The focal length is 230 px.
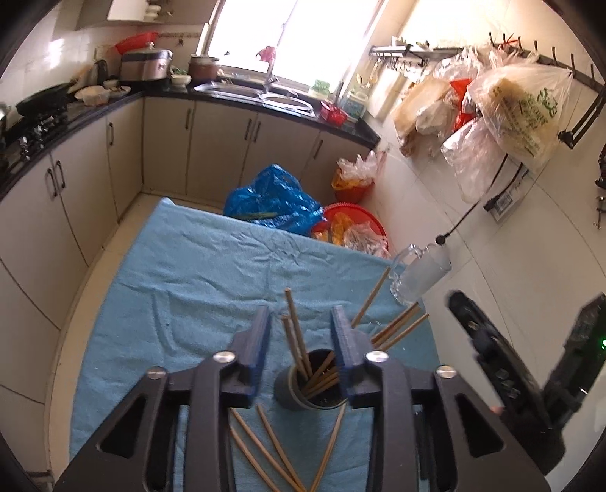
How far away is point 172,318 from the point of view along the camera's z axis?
1.049 ft

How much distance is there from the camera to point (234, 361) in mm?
73

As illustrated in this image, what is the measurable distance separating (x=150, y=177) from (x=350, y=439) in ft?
5.732

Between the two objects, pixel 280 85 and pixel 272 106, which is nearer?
pixel 272 106

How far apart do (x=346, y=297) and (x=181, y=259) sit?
346mm

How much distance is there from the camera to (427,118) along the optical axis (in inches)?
26.59

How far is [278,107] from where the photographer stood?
111.8cm

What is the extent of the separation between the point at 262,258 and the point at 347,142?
1.067 metres

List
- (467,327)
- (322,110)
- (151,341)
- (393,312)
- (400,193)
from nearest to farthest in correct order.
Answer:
1. (467,327)
2. (151,341)
3. (393,312)
4. (400,193)
5. (322,110)

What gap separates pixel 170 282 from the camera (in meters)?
0.359

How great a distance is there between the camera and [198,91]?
100.4 centimetres

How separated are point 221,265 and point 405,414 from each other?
41.9 centimetres

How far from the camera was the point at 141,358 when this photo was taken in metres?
0.258

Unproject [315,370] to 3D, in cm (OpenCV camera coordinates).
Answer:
(1.9, 16.1, 28.7)

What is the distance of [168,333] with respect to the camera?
30.3cm

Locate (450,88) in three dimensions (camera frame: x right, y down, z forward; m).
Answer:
(0.514, -0.564, 0.527)

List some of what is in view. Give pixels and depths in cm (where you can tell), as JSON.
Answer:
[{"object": "clear glass mug", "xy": [420, 273]}, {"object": "red basin", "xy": [352, 227], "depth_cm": 96.1}, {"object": "dark metal utensil holder", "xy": [303, 394]}, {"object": "blue cloth", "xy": [197, 273], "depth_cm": 39.5}, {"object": "blue bag", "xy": [273, 201], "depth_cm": 83.3}]

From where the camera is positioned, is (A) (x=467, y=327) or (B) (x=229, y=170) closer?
(A) (x=467, y=327)
